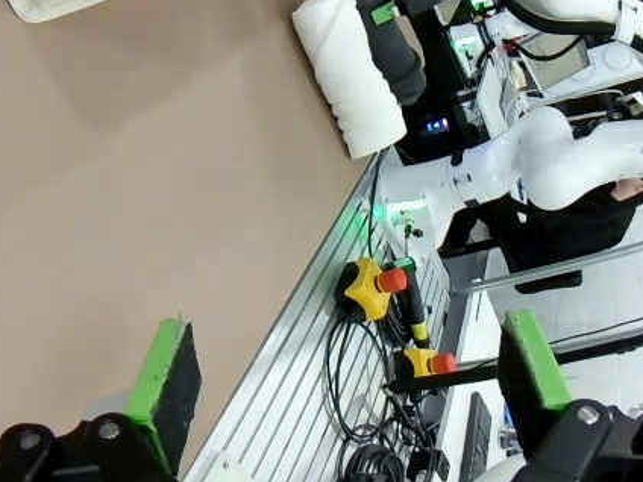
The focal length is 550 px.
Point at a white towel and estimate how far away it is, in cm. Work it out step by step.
Location: (329, 28)
Edges: (320, 84), (372, 62)
Size in the image = sqrt((372 - 320)**2 + (84 - 62)**2) = 56 px
Real size ~ 6.9 cm
Distance from the camera = focal length * real size / size in the image = 550 * 6.9 / 56 = 67.8 cm
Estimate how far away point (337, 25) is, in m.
0.647
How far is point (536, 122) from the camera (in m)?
0.966
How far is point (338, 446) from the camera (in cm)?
74.7
